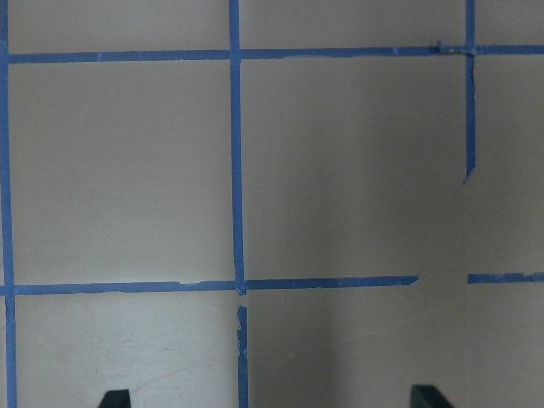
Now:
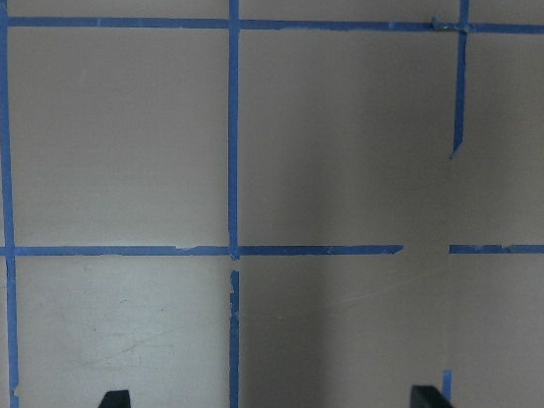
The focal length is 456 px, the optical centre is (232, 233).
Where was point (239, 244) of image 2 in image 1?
[246, 278]
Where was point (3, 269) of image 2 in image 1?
[2, 309]
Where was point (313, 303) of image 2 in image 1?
[325, 339]
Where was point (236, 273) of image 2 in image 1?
[243, 309]
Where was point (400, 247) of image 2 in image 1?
[416, 277]
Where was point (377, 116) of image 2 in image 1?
[385, 142]
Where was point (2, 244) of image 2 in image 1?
[1, 283]
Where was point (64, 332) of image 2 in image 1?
[65, 375]
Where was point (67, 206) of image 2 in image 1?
[68, 243]
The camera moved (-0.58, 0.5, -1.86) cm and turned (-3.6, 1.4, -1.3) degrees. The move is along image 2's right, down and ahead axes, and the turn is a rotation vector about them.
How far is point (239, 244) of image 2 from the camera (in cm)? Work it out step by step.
Match in image 1: (246, 278)
Lens distortion: small
Without the rotation = (246, 278) rotated by (3.6, -1.4, 1.3) degrees = (234, 249)
Parallax in x = 234 − 239 = -5 px, too small to triangulate
Depth ≈ 49.5 cm
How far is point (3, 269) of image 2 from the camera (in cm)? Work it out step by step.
Match in image 1: (2, 309)
Lens distortion: small
Without the rotation = (2, 309) rotated by (3.6, -1.4, 1.3) degrees = (-12, 275)
Parallax in x = -12 − 3 = -15 px
Pixels from centre = -12 − 232 = -244 px
Depth = (focal length × move right − pixels from centre × move ahead) / parallax = (456 × (-0.58) − (-244) × (-1.86)) / (-15) = (-264.48 − 453.84) / (-15) = -718.32 / (-15) = 47.9 cm
